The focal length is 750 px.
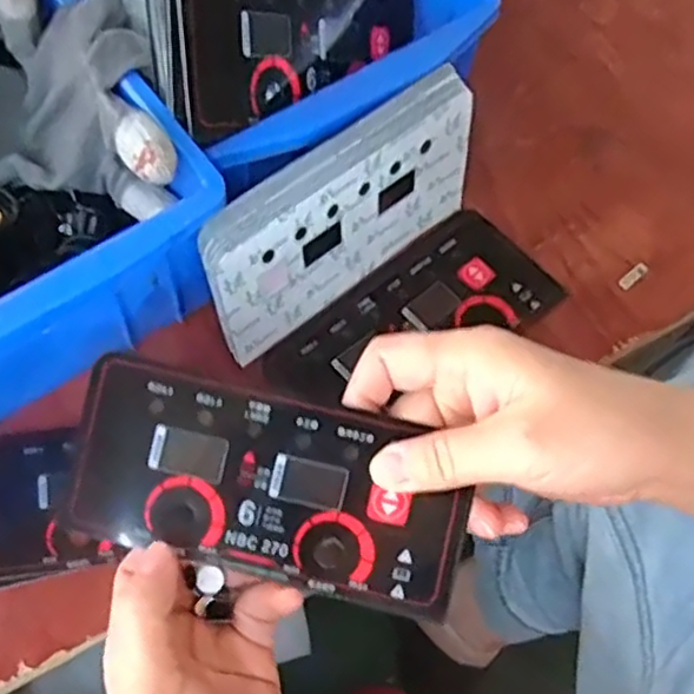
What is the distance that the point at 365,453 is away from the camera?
0.289 m

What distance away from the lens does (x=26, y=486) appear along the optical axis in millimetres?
338

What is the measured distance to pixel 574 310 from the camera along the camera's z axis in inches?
16.42

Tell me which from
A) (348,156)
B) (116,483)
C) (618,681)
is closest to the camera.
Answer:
(116,483)

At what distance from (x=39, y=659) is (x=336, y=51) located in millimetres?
324

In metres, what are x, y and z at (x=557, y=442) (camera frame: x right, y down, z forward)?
(0.069, 0.034, 0.259)

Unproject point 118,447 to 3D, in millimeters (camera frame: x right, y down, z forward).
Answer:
(-89, 39, 280)

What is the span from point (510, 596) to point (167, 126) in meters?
0.401

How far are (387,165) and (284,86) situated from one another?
60 millimetres

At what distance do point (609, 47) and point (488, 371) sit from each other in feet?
1.011

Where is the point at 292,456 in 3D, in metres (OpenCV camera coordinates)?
(-0.022, 0.044, 0.286)

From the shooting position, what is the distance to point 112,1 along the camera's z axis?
1.181 feet

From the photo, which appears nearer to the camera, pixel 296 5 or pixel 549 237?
pixel 296 5

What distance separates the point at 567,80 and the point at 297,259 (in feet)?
0.728

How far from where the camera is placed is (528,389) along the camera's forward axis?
268 millimetres

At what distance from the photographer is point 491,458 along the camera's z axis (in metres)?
0.263

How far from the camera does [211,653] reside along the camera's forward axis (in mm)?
280

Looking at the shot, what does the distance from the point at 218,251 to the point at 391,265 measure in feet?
0.388

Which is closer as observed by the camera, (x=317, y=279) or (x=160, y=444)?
(x=160, y=444)

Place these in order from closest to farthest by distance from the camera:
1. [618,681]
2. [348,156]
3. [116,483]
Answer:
1. [116,483]
2. [348,156]
3. [618,681]

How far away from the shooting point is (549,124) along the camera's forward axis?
0.472 metres

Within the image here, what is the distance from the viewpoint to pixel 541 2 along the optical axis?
0.519 m

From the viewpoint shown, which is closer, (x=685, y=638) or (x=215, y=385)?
(x=215, y=385)
